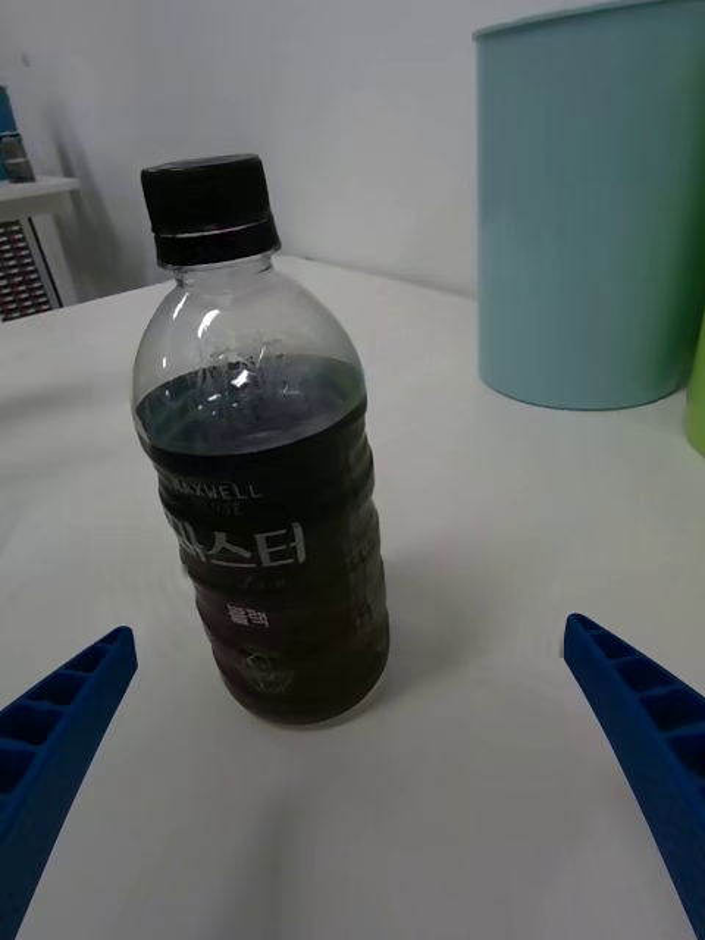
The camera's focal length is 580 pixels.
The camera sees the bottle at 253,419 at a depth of 5.7 in.
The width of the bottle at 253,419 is 2.4 in.
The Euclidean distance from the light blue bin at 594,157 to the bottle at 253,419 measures 11.1 in.
